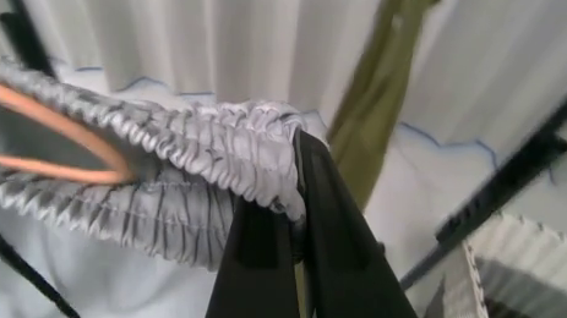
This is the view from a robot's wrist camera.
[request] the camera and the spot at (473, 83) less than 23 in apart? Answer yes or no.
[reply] no
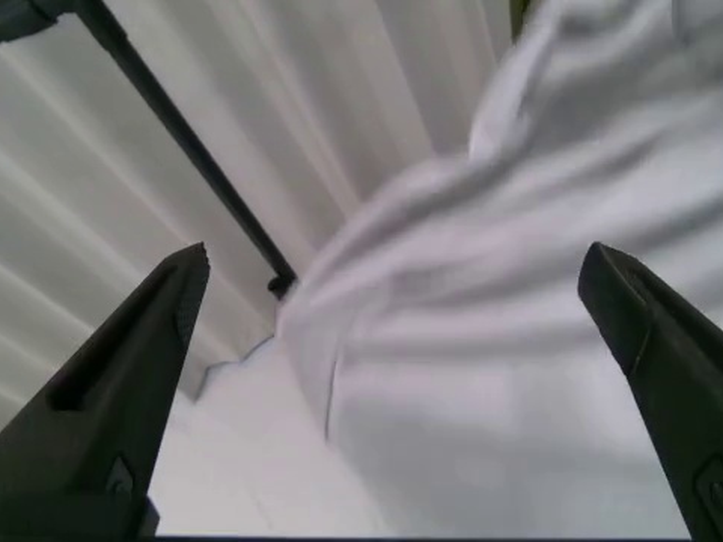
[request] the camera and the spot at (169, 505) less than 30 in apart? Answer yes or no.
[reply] no
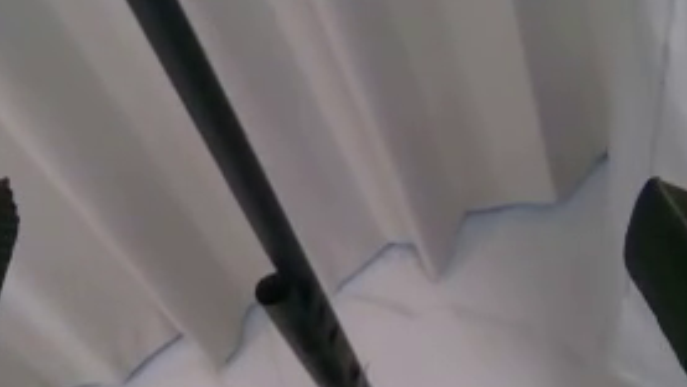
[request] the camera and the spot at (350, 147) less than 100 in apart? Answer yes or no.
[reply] yes
